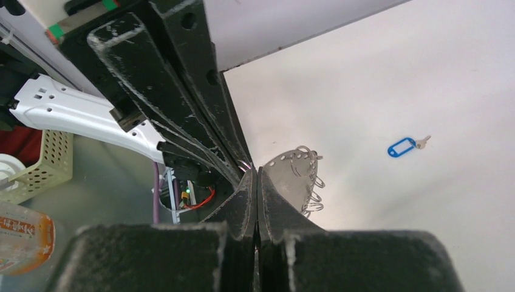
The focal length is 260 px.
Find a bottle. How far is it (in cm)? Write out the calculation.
Location: (21, 238)
Opposite edges: (27, 208), (27, 271)
Span in pixels = 271 - 208 = 63 px
Real span ~ 10.5 cm
Distance = focal length * real span / span in pixels = 260 * 10.5 / 63 = 43.3 cm
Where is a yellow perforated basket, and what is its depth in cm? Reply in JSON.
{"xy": [42, 165], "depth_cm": 47.9}
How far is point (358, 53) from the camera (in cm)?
56.2
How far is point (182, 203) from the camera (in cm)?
46.6
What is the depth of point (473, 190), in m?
0.385
